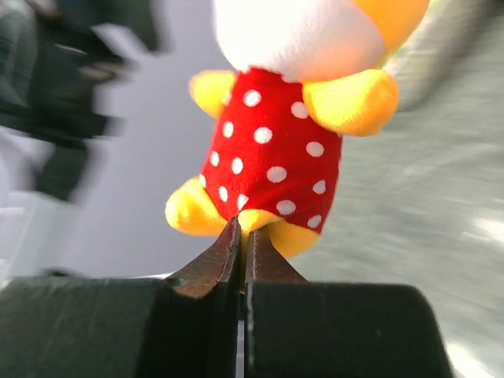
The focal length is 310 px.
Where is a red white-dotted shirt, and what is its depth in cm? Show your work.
Position in the image: (272, 161)
Endpoints: (259, 209), (299, 84)
Apparent size = sqrt((299 - 259)**2 + (209 - 84)**2) = 131 px
Physical size ~ 5.8 cm
Depth = focal length * physical size / apparent size = 310 * 5.8 / 131 = 13.7 cm
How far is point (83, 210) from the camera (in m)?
0.704
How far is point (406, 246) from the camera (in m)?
0.387
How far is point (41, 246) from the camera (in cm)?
40.5
